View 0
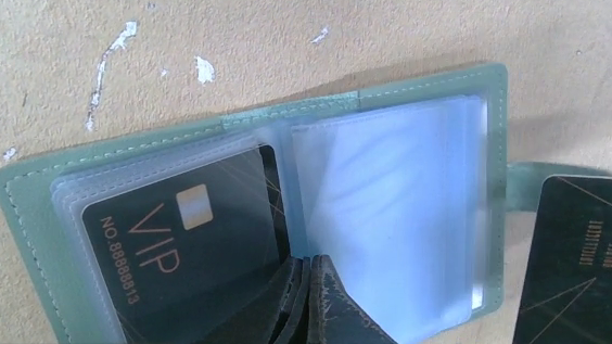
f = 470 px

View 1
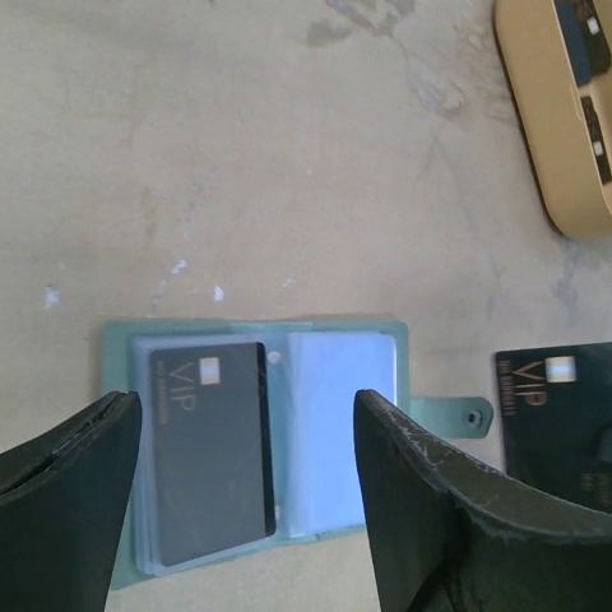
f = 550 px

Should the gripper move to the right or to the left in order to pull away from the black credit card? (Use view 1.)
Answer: right
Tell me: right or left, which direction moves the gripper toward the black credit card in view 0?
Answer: left
